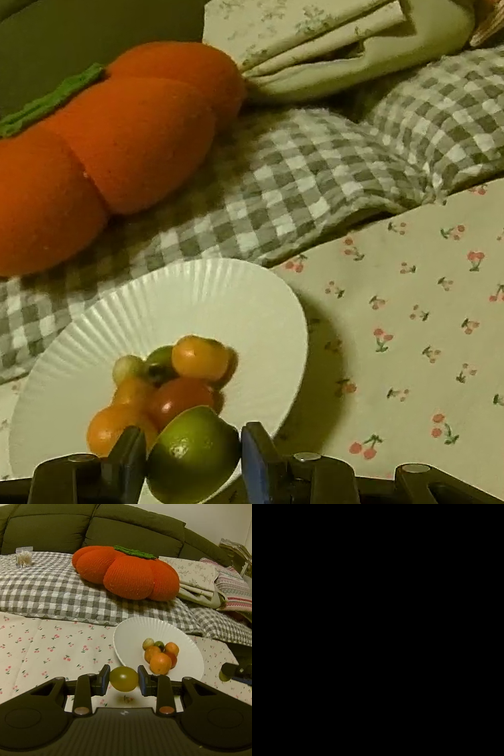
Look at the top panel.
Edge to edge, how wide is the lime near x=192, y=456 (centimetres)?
2.8
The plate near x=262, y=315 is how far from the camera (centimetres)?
31.6
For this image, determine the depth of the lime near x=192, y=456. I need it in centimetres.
12.9
